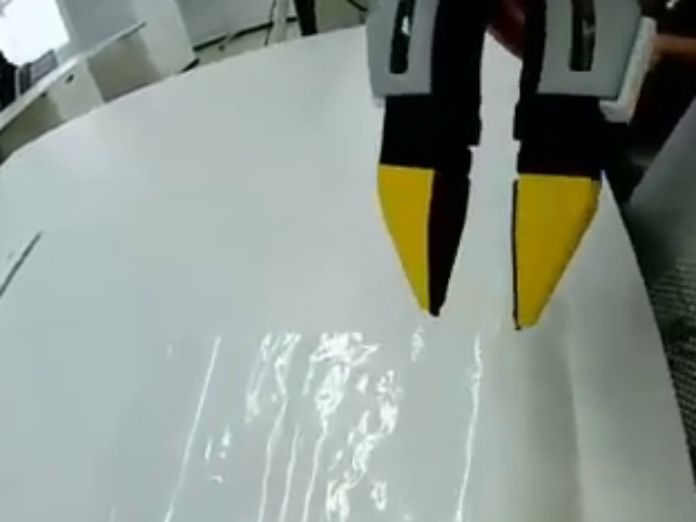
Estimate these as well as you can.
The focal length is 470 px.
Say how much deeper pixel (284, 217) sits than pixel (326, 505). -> About 6.2 in
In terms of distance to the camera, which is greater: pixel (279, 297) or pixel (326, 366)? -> Pixel (279, 297)
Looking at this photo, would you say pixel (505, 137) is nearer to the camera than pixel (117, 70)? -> Yep
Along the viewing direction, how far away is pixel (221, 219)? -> About 13.9 in
